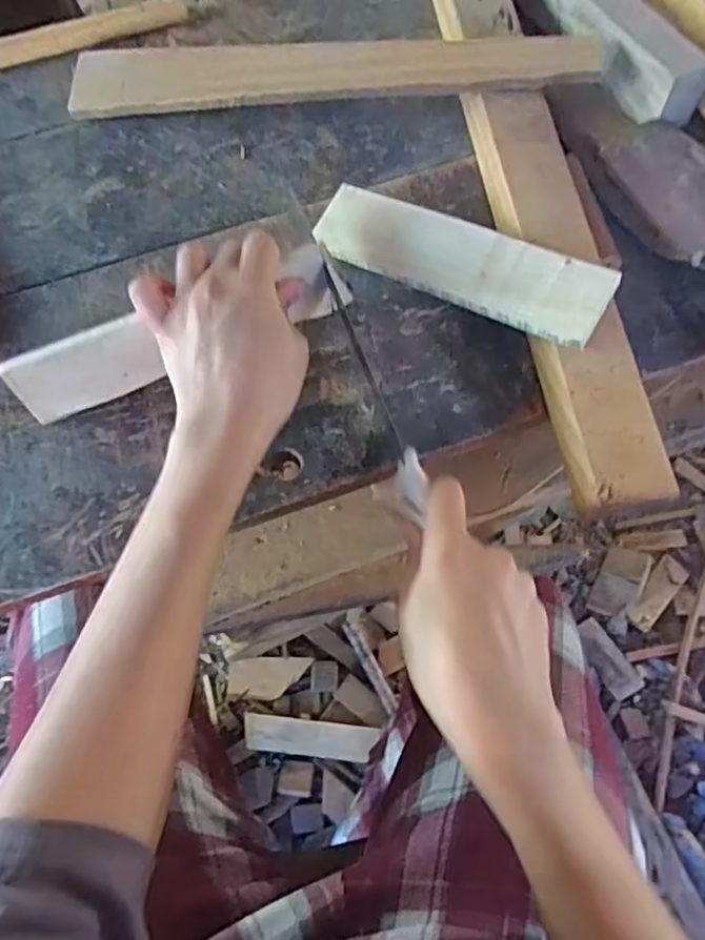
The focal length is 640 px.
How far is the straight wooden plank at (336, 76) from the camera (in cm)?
45.6
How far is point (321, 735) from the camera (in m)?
0.973
